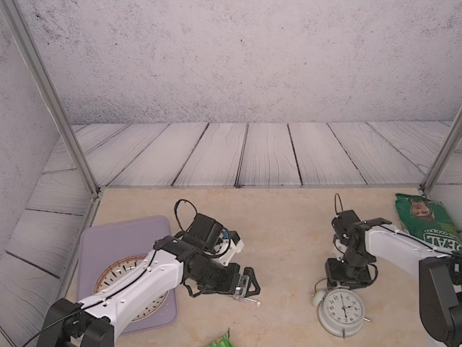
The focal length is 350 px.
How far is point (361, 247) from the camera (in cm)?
73.1
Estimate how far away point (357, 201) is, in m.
1.201
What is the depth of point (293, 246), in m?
1.088
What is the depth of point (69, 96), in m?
1.009
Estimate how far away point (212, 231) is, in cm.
71.5
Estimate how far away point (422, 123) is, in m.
1.078
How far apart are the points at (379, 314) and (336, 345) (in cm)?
14.2
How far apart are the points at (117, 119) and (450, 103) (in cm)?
98.8
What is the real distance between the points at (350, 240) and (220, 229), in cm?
28.0
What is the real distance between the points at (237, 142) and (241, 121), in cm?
7.9
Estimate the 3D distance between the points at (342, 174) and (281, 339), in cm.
62.0
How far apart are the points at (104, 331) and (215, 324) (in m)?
0.510
